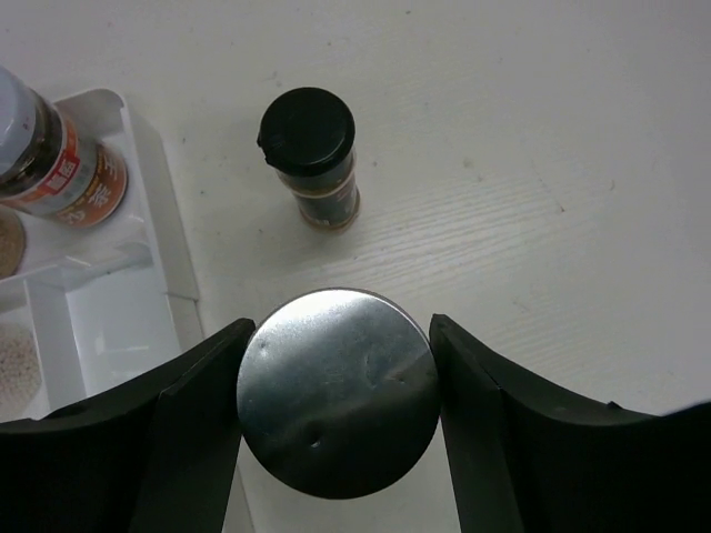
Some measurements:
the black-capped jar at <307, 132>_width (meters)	0.04
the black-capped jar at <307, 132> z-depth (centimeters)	18
